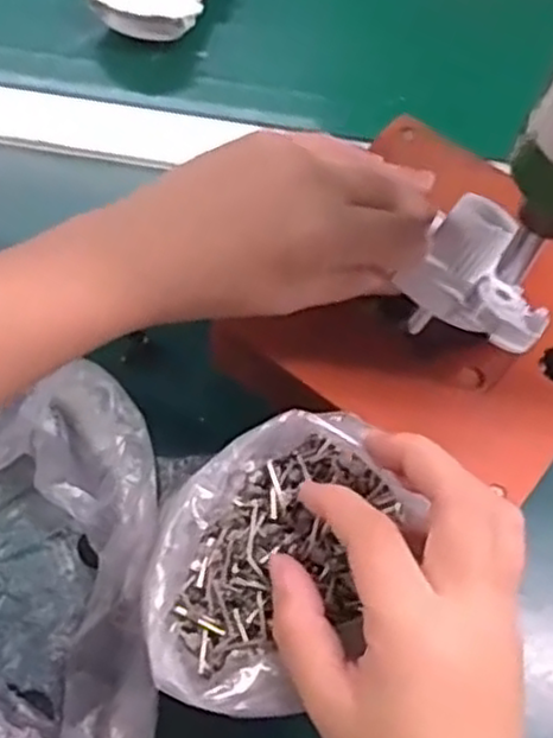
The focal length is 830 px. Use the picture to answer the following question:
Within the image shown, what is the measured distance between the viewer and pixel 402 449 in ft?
0.928

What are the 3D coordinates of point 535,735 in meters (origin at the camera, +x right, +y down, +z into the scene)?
(0.112, 0.159, 0.362)

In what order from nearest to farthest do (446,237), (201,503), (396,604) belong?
(396,604) → (201,503) → (446,237)

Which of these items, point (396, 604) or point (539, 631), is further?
point (539, 631)

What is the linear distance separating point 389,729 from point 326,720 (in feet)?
0.070

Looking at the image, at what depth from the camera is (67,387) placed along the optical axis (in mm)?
362

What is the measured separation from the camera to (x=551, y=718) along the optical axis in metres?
0.364

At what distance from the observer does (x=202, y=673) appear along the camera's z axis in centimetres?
28.5

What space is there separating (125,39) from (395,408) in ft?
1.021

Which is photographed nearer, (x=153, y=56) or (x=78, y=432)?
(x=78, y=432)

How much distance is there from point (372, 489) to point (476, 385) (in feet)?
0.241

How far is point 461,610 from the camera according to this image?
0.837 ft

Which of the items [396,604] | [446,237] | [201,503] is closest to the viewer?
[396,604]

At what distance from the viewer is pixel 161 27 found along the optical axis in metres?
0.498

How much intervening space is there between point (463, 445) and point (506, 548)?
3.17 inches

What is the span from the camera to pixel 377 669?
25.1cm

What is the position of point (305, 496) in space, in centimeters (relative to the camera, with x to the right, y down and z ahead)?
(1.0, 4.5, 29.4)

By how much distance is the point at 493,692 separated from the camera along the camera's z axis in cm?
25.0

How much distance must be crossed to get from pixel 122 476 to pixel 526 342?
17.4cm

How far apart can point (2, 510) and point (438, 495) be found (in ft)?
0.718

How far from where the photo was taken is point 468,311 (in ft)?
1.085

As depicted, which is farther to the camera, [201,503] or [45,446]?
[45,446]

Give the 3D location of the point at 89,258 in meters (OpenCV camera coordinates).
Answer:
(-0.068, -0.040, 0.297)
